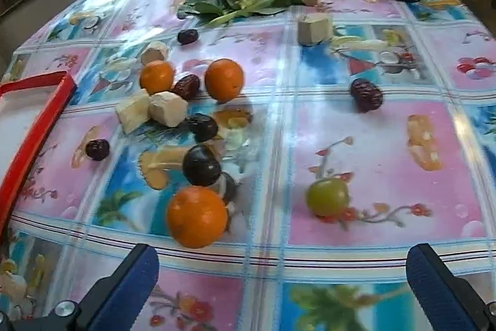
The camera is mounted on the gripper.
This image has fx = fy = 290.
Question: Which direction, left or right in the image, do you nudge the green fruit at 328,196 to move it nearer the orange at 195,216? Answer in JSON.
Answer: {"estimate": "left"}

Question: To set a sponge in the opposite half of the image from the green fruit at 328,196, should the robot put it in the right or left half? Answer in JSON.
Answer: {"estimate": "left"}

